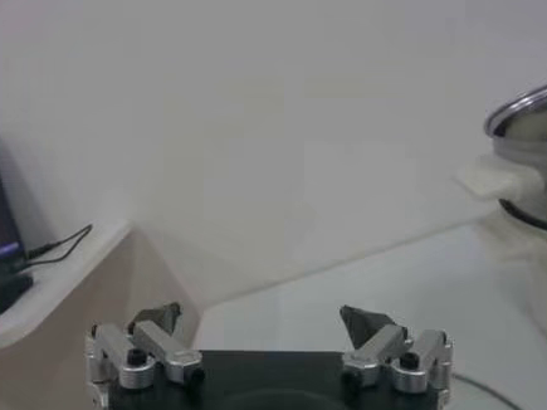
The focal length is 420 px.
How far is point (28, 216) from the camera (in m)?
0.758
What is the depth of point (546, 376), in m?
0.374
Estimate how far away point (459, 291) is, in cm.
53.2
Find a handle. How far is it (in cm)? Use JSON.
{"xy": [493, 179], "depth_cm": 33.4}
